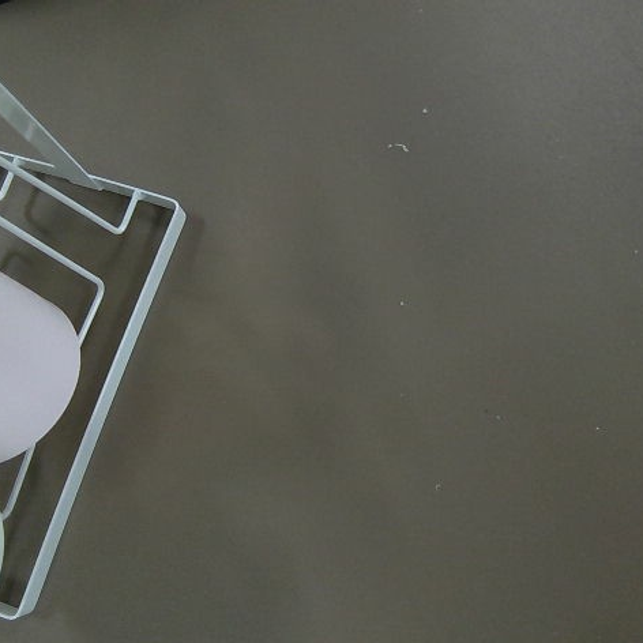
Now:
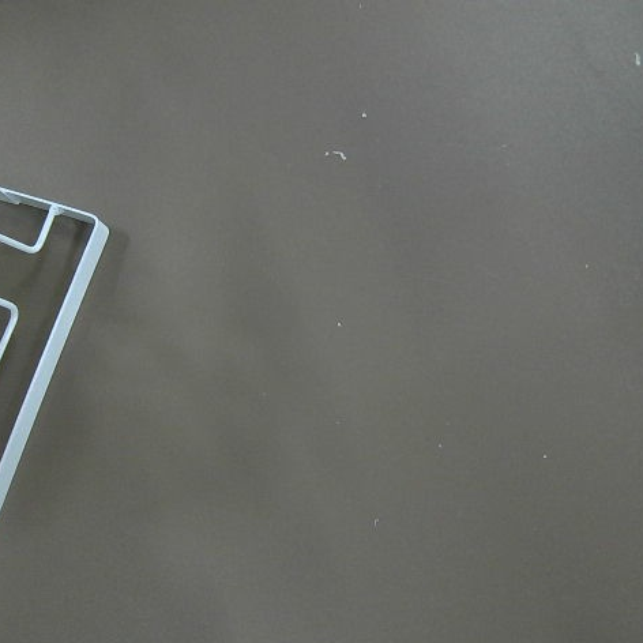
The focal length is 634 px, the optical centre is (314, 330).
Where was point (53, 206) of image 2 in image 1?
[136, 191]
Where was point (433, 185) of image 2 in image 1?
[491, 176]
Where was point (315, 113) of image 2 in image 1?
[379, 109]
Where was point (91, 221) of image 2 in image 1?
[172, 205]
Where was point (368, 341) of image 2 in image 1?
[429, 319]
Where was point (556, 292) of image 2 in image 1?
[607, 275]
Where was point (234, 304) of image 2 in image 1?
[304, 283]
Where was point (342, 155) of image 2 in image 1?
[405, 148]
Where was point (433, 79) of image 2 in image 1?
[490, 78]
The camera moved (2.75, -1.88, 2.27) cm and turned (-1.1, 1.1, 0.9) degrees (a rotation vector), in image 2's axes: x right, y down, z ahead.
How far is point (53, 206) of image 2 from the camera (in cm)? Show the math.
Match in image 1: (136, 191)
Lens distortion: small
With the camera's turn undone = (136, 191) rotated by (1.1, -1.1, -0.9) degrees = (120, 180)
Shift in x = 120 − 53 = 67 px
Pixels from centre = 120 − 314 = -194 px
Depth = (focal length × move right − pixels from centre × move ahead) ÷ shift = (634 × 2.75 − (-194) × 2.27) ÷ 67 = (1743.5 − (-440.38)) ÷ 67 = 2183.88 ÷ 67 = 32.6 cm
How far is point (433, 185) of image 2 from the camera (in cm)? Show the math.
Match in image 1: (491, 176)
Lens distortion: small
With the camera's turn undone = (491, 176) rotated by (1.1, -1.1, -0.9) degrees = (476, 161)
Shift in x = 476 − 433 = 43 px
Pixels from centre = 476 − 314 = 162 px
Depth = (focal length × move right − pixels from centre × move ahead) ÷ shift = (634 × 2.75 − 162 × 2.27) ÷ 43 = (1743.5 − 367.74) ÷ 43 = 1375.76 ÷ 43 = 32.0 cm
